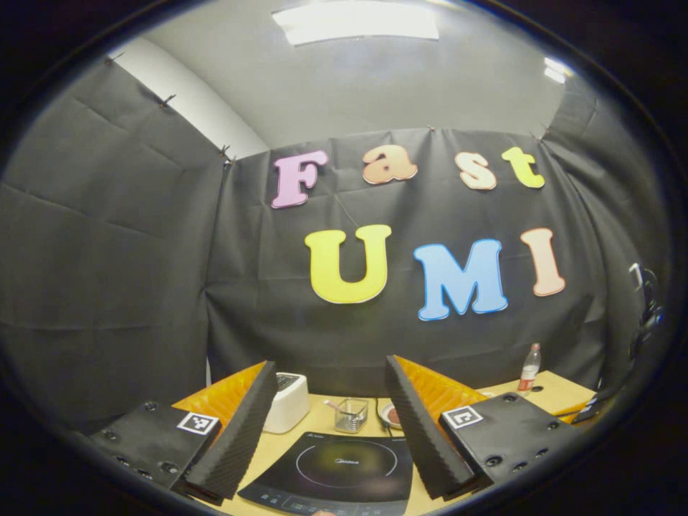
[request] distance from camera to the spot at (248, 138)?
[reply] Approx. 230.2 cm
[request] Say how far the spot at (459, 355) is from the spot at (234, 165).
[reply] Approx. 168.0 cm
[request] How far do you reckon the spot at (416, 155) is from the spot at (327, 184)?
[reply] Approx. 49.7 cm
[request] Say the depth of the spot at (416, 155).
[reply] Approx. 103.4 cm
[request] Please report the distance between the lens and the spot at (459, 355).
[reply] Approx. 73.3 cm
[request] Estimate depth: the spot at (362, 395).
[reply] Approx. 78.0 cm
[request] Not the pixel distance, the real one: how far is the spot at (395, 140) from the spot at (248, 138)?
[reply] Approx. 210.5 cm
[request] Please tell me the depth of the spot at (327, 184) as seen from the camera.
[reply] Approx. 107.8 cm
